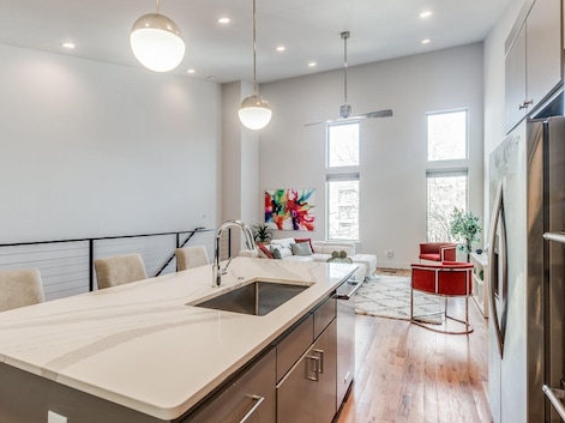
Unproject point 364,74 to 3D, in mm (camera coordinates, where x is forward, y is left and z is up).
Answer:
(7317, -1707, 2882)

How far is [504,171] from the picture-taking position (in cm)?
174

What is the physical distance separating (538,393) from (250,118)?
2346 millimetres

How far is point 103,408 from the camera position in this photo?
83 centimetres

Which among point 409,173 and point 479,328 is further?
point 409,173

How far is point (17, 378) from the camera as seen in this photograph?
100cm

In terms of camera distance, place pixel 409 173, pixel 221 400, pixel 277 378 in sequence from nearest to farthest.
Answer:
pixel 221 400 → pixel 277 378 → pixel 409 173

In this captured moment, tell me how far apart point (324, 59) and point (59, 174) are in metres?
4.94

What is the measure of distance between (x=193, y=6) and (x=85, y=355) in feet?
14.6

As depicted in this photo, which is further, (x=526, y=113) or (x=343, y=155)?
(x=343, y=155)

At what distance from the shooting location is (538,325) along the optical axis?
4.42 ft

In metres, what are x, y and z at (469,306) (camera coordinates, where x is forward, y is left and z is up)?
(4.69, -2.52, -1.28)

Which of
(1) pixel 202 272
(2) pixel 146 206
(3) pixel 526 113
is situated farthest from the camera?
(2) pixel 146 206

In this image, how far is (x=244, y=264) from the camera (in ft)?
8.61

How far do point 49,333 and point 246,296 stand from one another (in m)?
1.08

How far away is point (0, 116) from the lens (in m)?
4.09

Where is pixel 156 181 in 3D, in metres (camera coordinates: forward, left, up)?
(5.96, 2.23, 0.53)

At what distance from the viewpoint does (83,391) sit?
85 cm

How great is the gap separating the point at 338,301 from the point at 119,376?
1.43 m

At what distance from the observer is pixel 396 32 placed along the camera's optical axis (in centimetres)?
558

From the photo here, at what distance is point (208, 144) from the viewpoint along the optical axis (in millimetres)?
7041

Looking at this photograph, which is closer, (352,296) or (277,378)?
(277,378)

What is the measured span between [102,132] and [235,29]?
2.53 metres
